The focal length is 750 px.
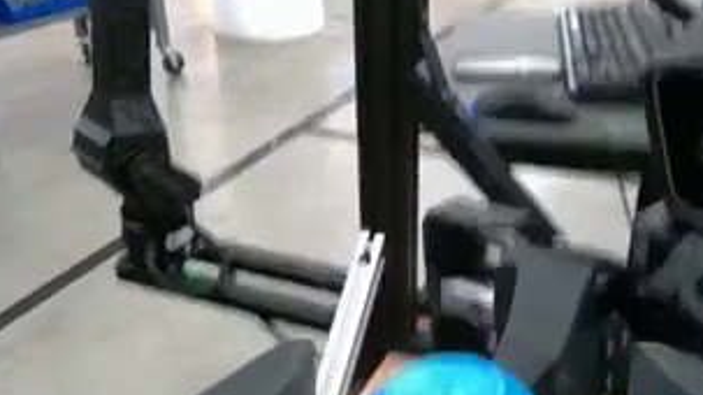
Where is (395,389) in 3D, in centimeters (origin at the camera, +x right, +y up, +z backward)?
(0.7, -3.0, -11.7)

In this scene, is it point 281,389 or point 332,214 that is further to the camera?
point 332,214

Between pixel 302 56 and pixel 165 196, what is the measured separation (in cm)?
383.9

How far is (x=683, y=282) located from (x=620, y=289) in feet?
0.053

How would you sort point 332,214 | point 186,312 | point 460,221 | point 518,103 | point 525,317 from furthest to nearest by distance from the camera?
point 332,214, point 186,312, point 518,103, point 460,221, point 525,317

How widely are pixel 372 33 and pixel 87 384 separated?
1672 mm

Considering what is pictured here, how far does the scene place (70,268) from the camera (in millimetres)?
2432

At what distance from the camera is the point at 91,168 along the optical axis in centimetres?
67.2

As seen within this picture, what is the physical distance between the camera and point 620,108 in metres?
0.923

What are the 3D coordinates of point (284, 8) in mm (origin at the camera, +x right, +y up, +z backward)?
(-386, 1104, -4550)

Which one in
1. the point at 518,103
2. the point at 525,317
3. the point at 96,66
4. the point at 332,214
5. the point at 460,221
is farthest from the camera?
the point at 332,214

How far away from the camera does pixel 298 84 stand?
13.132 ft

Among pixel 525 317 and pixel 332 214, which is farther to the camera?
pixel 332 214

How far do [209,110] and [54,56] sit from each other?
142.0 centimetres

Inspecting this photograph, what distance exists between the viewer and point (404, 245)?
57.2 cm

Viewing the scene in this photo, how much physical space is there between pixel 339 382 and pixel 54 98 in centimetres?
371.3

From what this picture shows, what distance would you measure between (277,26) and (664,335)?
14.970 feet

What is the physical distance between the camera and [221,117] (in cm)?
360.2

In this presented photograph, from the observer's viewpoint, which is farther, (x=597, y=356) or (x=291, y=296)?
(x=291, y=296)

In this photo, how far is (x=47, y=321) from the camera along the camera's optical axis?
217.2cm

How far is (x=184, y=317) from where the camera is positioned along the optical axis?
2169 mm

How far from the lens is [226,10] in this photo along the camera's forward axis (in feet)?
15.201

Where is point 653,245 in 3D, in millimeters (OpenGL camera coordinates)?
(79, -12, -192)
